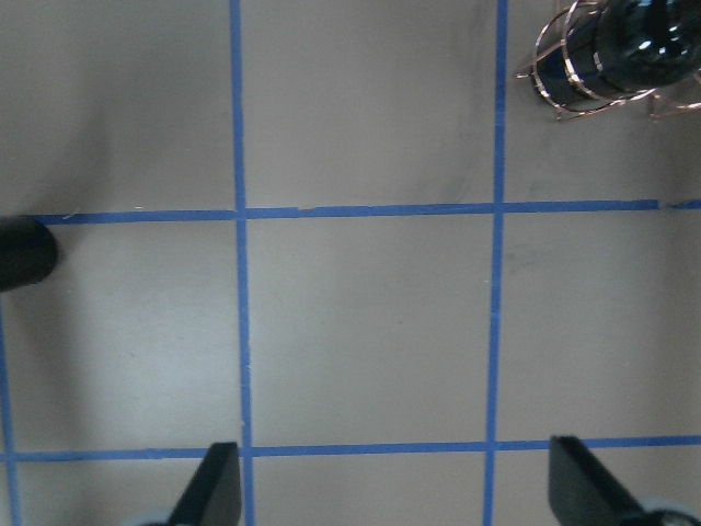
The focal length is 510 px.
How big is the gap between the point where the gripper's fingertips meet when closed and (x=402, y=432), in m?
0.37

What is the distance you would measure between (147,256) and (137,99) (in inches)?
5.76

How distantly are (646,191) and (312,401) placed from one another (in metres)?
0.38

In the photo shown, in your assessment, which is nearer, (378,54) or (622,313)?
(378,54)

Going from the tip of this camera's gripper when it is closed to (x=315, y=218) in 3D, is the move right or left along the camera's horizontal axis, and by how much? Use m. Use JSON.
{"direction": "left", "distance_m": 0.050}

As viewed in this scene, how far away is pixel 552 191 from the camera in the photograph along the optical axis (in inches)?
18.87

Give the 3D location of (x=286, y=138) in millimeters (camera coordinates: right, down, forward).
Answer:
(-66, -113, 471)

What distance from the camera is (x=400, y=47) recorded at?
18.16 inches

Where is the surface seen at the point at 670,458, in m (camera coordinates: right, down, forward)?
(0.322, 0.204, 0.516)

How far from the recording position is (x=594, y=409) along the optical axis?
50.8 centimetres

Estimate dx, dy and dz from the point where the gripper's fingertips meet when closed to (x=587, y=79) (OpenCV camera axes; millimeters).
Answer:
(156, -190, 205)

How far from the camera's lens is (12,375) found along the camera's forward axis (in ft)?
1.63

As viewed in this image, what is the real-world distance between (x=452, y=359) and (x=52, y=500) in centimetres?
43.3

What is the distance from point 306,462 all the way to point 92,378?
22.8 centimetres

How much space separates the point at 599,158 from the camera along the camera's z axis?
476 millimetres

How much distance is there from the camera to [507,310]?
49.4 centimetres

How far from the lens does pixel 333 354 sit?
49.8 cm

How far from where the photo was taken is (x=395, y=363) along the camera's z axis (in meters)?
0.50

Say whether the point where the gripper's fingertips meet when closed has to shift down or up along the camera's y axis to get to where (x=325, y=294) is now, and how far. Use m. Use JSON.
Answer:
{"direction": "up", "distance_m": 0.027}

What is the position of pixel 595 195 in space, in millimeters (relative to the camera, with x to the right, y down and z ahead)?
(226, -61, 480)

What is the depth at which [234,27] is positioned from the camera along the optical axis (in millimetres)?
458

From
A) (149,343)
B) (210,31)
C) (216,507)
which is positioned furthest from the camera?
(149,343)

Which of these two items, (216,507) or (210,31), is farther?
(210,31)

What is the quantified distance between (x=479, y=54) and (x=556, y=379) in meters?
0.32

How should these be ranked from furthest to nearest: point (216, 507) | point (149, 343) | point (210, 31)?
point (149, 343) → point (210, 31) → point (216, 507)

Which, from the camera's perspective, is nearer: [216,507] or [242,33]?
[216,507]

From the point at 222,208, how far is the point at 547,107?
31.7cm
